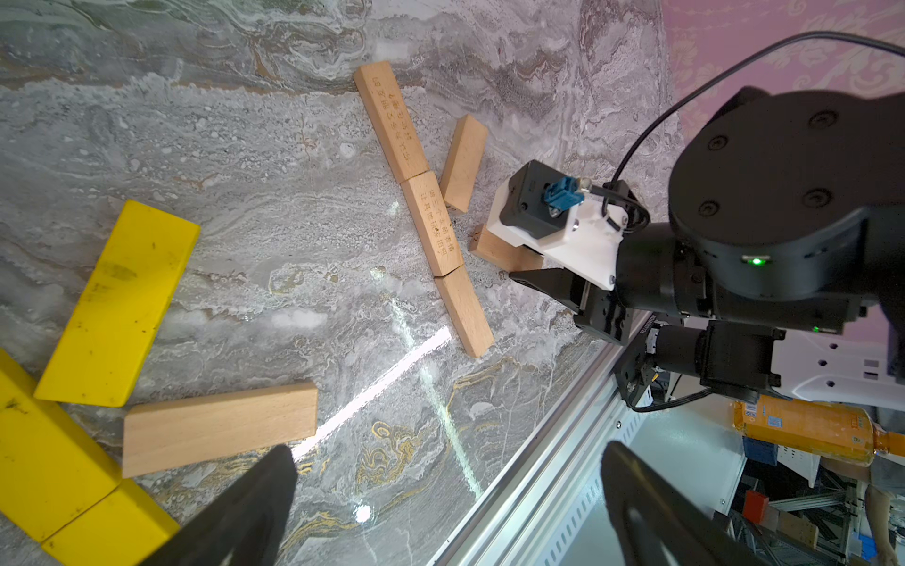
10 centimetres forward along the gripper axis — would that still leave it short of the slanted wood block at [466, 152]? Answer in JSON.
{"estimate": true}

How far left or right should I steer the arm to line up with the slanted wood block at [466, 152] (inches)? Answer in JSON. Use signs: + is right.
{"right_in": 0.6}

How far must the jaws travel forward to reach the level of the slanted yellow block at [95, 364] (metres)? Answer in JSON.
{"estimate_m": 0.052}

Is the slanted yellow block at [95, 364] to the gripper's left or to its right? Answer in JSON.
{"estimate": "left"}

